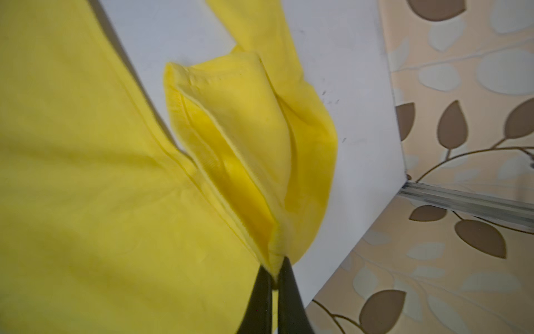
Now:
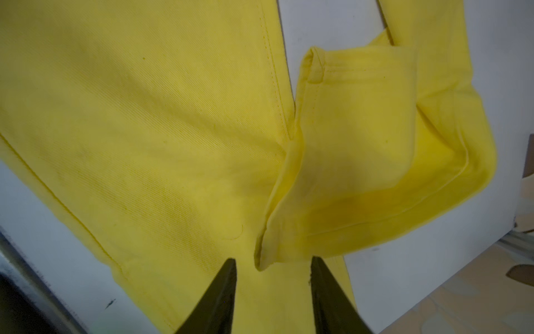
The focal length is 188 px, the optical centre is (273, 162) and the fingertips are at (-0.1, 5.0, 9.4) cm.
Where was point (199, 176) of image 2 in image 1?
[67, 202]
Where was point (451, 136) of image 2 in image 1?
[305, 114]
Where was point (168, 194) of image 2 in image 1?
[34, 227]
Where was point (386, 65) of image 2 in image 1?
[237, 65]
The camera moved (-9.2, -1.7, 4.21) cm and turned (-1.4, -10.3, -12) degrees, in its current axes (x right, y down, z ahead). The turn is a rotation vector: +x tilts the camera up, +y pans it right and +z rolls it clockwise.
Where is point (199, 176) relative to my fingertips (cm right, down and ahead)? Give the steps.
Match in image 1: (67, 202)
Lens distortion: small
Corrected for the turn = (67, 202) rotated by (1.4, 10.3, 12) degrees = (127, 158)
Shift in x = 127 - 199 = -72 px
Pixels from centre = 127 - 273 = -146 px
Depth = (focal length * move right - pixels from centre * move ahead) / shift = (188 * (-9.2) - (-146) * 4.21) / (-72) = (-1729.6 - (-614.66)) / (-72) = -1114.94 / (-72) = 15.5 cm
Right of the camera = (x - centre x) * depth / focal length = (199 - 273) * 15.5 / 188 = -6.1 cm
Down from the camera = (y - centre y) * depth / focal length = (176 - 162) * 15.5 / 188 = 1.2 cm
From the fingertips = (right, down, depth) - fingertips = (-6.1, 1.2, 15.5) - (-0.1, 5.0, 9.4) = (-6.0, -3.8, 6.1) cm
If I closed now, would that point be between the fingertips? no
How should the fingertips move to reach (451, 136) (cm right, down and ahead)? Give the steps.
Match in image 1: (305, 114)
Lens distortion: small
Corrected for the turn = (305, 114) rotated by (1.4, 10.3, 12) degrees = (352, 118)
Shift in x = 352 - 451 = -99 px
Pixels from centre = 352 - 273 = 79 px
Depth = (focal length * move right - pixels from centre * move ahead) / shift = (188 * (-9.2) - 79 * 4.21) / (-99) = (-1729.6 - 332.59) / (-99) = -2062.19 / (-99) = 20.8 cm
Right of the camera ~ 19.8 cm
Down from the camera ~ -2.7 cm
From the fingertips = (right, down, depth) - fingertips = (19.8, -2.7, 20.8) - (-0.1, 5.0, 9.4) = (19.9, -7.7, 11.4) cm
If I closed now, would that point be between the fingertips? no
